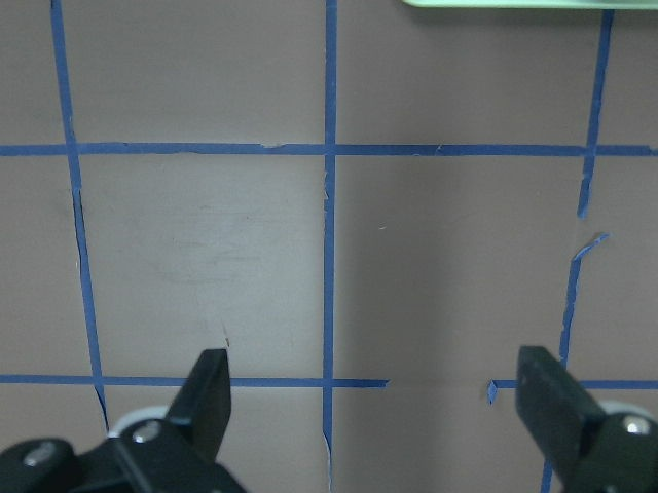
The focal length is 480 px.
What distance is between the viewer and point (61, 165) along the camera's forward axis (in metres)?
0.44

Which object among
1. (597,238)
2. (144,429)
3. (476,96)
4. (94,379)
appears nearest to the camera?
(144,429)

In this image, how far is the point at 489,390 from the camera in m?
0.49

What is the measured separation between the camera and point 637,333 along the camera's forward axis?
47.4 cm

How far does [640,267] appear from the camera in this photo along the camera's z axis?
0.46m

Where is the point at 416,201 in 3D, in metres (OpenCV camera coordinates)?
(0.073, -0.040, 0.445)

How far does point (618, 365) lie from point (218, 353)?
1.561 feet

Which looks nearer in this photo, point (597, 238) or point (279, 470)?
point (597, 238)

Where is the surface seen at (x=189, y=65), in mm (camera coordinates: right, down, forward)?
(-129, -157, 419)

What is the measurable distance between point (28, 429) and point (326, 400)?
1.039 ft

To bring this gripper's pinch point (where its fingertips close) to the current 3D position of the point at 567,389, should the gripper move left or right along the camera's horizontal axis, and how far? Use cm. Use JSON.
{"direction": "right", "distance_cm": 4.4}

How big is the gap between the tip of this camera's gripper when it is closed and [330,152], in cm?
30.2

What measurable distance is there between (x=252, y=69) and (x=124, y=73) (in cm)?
11.2

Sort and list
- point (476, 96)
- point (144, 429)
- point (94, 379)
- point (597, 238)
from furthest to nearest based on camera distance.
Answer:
point (94, 379) > point (597, 238) > point (476, 96) > point (144, 429)

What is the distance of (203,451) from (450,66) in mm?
389

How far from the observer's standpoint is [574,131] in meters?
0.43

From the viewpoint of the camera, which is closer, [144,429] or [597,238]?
[144,429]

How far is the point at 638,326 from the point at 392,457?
11.09 inches

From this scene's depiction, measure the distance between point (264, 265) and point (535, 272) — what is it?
0.26m

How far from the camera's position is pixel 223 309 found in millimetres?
470

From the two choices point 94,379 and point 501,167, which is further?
point 94,379

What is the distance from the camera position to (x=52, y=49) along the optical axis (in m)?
0.42

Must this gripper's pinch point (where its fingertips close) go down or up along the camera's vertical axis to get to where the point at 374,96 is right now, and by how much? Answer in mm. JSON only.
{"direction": "up", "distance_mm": 170}

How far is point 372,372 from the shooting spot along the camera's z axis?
485 millimetres

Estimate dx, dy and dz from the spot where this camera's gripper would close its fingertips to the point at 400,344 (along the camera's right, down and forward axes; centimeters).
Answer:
(5.1, 6.1, 31.9)

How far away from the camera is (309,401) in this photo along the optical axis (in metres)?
0.49

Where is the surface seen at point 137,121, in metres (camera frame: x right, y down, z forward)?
(-0.179, -0.110, 0.430)
